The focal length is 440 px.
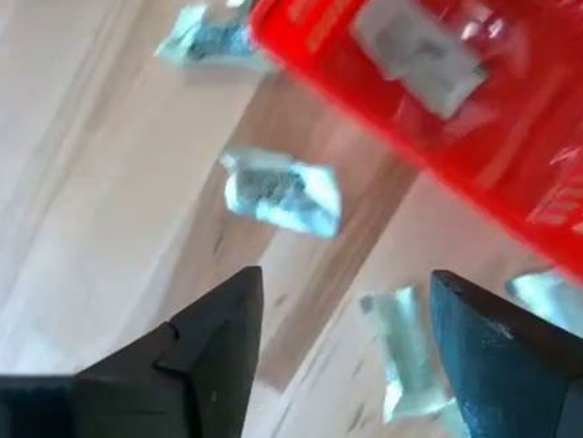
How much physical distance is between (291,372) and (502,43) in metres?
0.184

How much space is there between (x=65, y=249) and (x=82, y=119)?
6.8cm

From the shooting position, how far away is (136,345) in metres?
0.069

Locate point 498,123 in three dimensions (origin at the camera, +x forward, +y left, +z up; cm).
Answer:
(19.2, -9.4, 4.3)

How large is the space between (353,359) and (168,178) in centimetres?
12.8

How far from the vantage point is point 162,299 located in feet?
0.741

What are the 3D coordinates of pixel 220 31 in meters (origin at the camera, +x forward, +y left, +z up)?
(0.207, 0.034, 0.089)

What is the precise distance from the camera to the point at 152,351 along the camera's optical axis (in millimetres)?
67

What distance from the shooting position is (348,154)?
0.207 meters

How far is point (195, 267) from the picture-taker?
22.2 cm

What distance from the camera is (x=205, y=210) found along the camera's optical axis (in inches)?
8.67

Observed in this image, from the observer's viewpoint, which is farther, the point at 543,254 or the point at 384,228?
the point at 384,228

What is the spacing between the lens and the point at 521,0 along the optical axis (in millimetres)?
188

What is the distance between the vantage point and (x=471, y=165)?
0.641ft

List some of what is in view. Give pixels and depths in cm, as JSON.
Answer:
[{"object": "packet", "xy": [420, 59], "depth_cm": 19.9}, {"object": "table", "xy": [55, 213], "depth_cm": 23.3}, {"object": "bin", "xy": [510, 146], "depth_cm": 19.2}]

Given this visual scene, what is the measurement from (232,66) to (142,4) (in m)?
0.057

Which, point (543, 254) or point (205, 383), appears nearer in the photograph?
point (205, 383)

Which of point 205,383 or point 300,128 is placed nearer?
point 205,383
